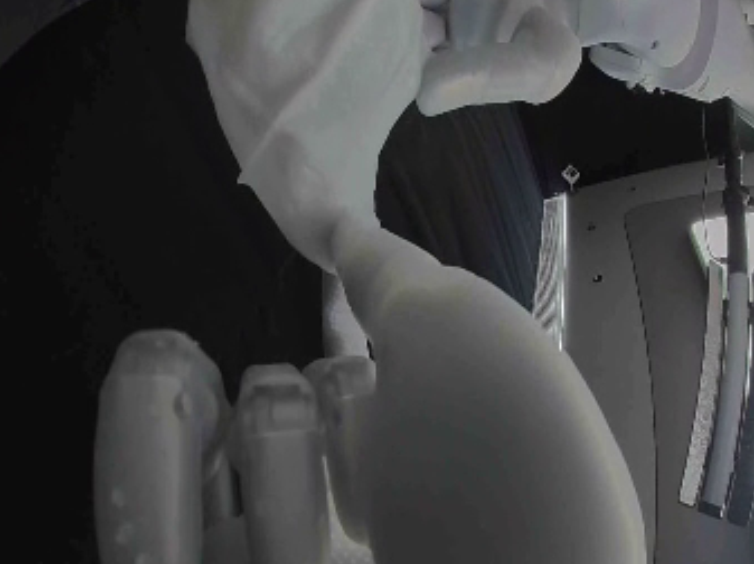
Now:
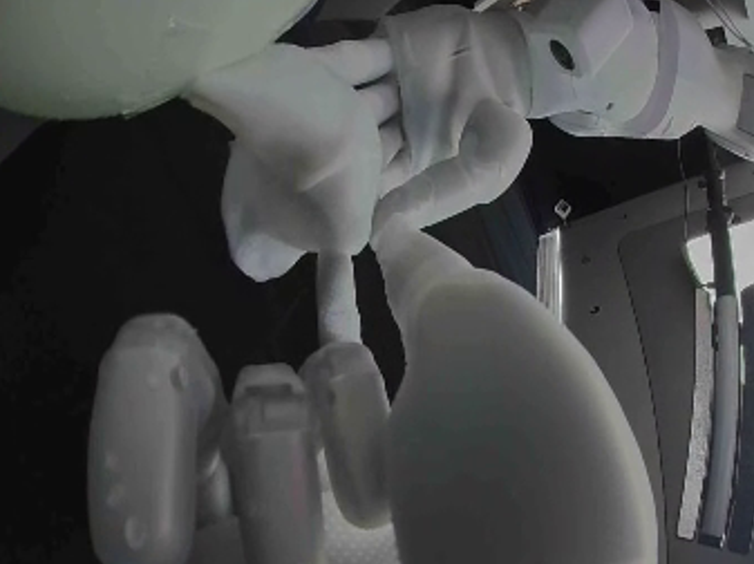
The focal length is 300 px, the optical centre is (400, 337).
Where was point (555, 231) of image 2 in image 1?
[562, 196]
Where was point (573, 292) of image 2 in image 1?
[577, 258]
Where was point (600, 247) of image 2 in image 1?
[607, 216]
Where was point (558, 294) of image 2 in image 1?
[562, 258]
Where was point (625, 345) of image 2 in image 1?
[626, 317]
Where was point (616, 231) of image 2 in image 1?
[623, 203]
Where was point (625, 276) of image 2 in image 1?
[630, 248]
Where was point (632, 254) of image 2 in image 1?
[638, 227]
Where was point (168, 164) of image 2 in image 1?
[171, 96]
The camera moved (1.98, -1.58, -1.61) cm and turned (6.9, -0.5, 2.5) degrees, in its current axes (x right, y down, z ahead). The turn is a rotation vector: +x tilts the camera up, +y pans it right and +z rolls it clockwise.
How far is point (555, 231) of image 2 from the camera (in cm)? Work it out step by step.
Same point in image 1: (562, 196)
Lens distortion: too large to triangulate
Depth ~ 287.5 cm
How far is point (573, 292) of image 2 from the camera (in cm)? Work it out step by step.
Same point in image 1: (577, 258)
Lens distortion: too large to triangulate
Depth ~ 223.4 cm
